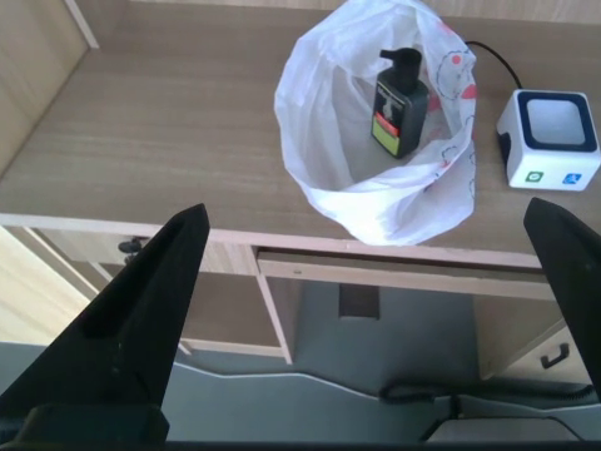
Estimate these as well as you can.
Tell me which of the spot at pixel [417, 305] and the spot at pixel [468, 216] sits nearer to the lens.
=> The spot at pixel [468, 216] is closer.
The bag near [383, 125] is how far from the camera?
=> The bag near [383, 125] sits about 48.9 centimeters away.
What distance is the spot at pixel [432, 120] from the camera at?
=> Looks like 50.9 centimeters.
What's the distance from my viewpoint to the spot at pixel [347, 370]?
=> Depth: 102.8 centimeters.
Please tell me the depth of the spot at pixel [397, 182] as seen from the camera.
=> Close to 38.8 centimeters.
Is the spot at pixel [521, 391] less than 50 centimeters out from the lens?
=> nope
In this picture, how far from the camera is the spot at pixel [465, 203]?
=> 42.2 centimeters.
